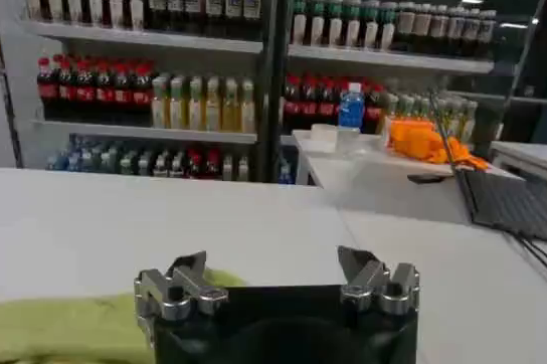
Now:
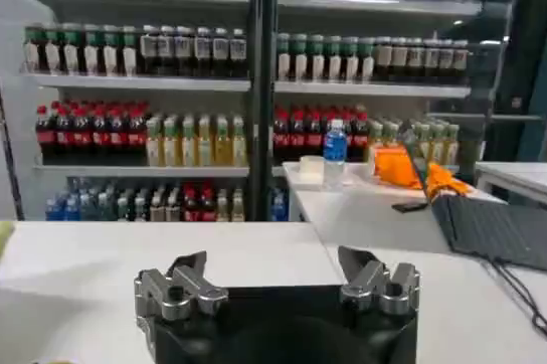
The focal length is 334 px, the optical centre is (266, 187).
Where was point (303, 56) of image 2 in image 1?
[320, 19]
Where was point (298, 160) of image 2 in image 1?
[309, 128]
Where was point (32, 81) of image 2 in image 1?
[34, 30]
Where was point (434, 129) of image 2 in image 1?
[451, 105]
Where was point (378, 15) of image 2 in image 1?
out of view
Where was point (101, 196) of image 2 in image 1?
[103, 156]
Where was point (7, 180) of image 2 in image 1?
[8, 134]
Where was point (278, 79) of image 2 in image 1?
[292, 42]
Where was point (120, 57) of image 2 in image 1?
[126, 9]
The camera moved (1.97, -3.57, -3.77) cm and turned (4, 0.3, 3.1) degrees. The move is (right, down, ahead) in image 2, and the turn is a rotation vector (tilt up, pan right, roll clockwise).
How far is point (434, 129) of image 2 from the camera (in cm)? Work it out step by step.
In image 1: (451, 105)
Lens distortion: small
With the camera's turn undone = (451, 105) rotated by (-4, -0.3, -3.1) degrees = (442, 120)
Parallax in y = 120 − 129 = -9 px, too small to triangulate
Depth by eye ≈ 151.7 cm
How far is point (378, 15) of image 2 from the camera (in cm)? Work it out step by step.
In image 1: out of view, so can't triangulate
Depth by eye ≈ 147.0 cm
